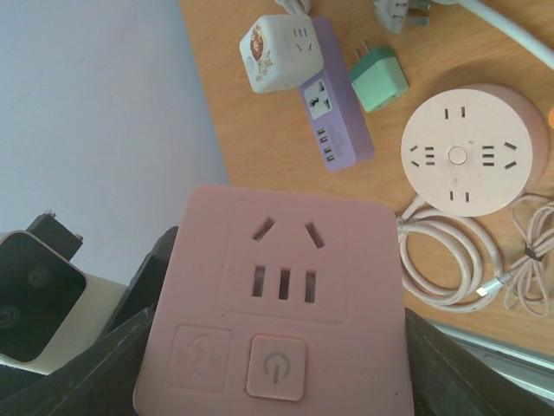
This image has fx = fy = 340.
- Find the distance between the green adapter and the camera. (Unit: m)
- 0.301 metres.
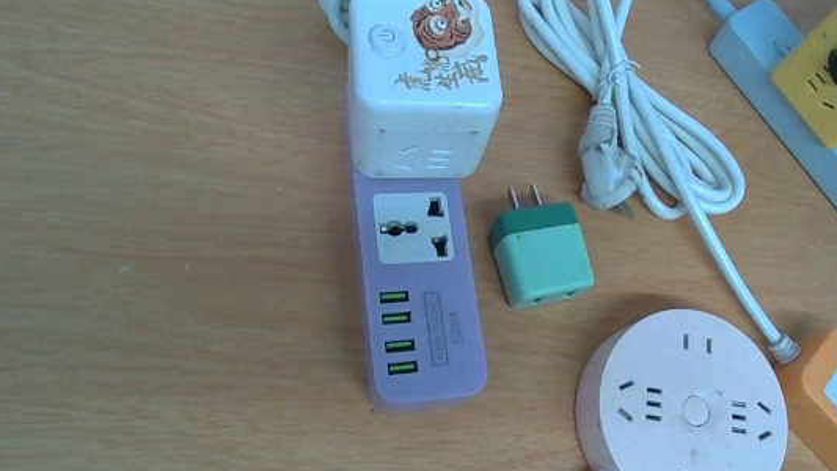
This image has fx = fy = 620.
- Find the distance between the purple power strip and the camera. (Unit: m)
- 0.269 metres.
